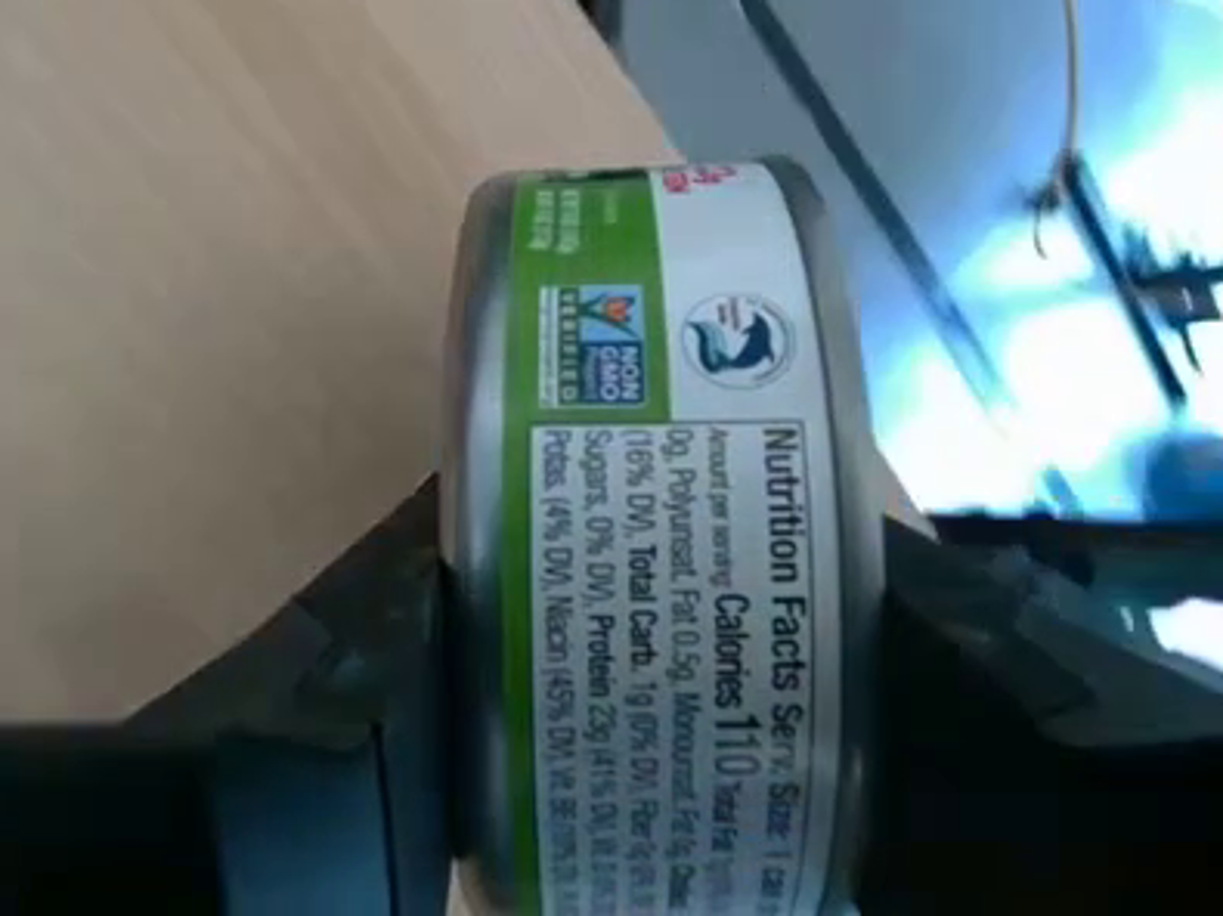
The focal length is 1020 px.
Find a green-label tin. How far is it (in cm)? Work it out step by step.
Location: (654, 530)
Edge pixels: (444, 536), (880, 536)
Size in the image = 880 - 444 = 436 px
True size ≈ 3.5 cm
Depth = focal length × true size / size in the image = 1020 × 3.5 / 436 = 8.2 cm
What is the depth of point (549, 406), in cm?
8.5
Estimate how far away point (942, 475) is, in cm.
187.3
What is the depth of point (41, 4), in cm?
13.2
